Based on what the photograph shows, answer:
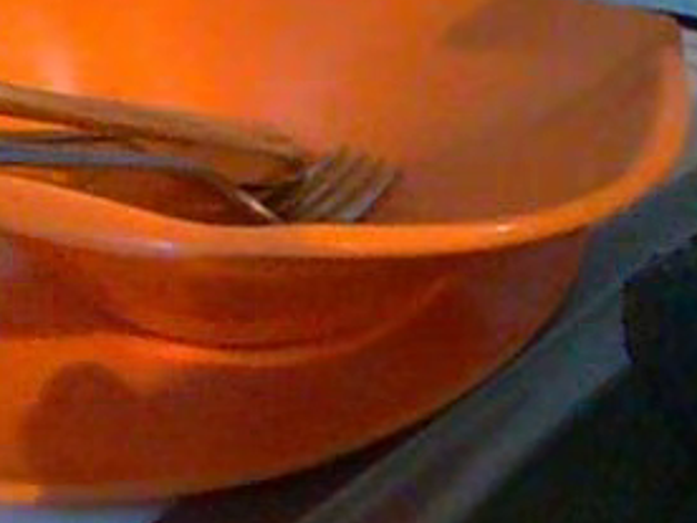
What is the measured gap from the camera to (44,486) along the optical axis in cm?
17.8

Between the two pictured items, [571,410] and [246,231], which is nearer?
[246,231]

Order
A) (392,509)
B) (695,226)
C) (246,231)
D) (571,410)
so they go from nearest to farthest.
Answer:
(246,231) < (392,509) < (571,410) < (695,226)

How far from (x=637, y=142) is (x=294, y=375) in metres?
0.085

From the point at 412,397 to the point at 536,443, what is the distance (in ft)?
0.111

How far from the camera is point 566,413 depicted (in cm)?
23.7

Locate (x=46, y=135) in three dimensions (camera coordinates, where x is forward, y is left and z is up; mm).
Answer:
(209, 64, 27)

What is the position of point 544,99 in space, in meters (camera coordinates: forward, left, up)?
(0.253, -0.047, 0.040)

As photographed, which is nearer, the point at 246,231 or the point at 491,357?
the point at 246,231

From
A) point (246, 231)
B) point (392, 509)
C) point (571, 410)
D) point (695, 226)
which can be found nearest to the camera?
point (246, 231)

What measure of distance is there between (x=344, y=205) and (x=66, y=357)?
0.282 feet

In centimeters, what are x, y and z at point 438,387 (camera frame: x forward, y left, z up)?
(21.5, -1.8, -2.6)

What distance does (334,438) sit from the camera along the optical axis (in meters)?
0.196

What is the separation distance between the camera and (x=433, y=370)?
0.220m

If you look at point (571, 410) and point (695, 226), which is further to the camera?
point (695, 226)

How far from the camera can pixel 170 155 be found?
22.4cm

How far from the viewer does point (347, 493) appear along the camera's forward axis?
199mm

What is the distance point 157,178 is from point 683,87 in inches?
4.66

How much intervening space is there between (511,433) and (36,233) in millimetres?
122

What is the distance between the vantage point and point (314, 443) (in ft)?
0.638

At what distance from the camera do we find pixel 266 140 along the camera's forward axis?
0.822 feet

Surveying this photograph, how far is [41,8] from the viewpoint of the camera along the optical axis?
273 millimetres
